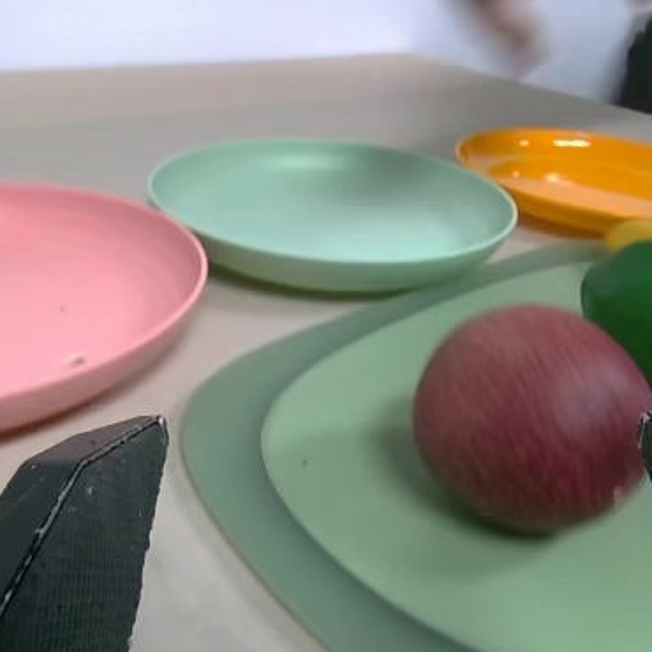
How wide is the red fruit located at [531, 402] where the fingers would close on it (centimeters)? 5.7 cm.
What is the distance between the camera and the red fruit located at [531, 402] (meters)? 0.168 m.
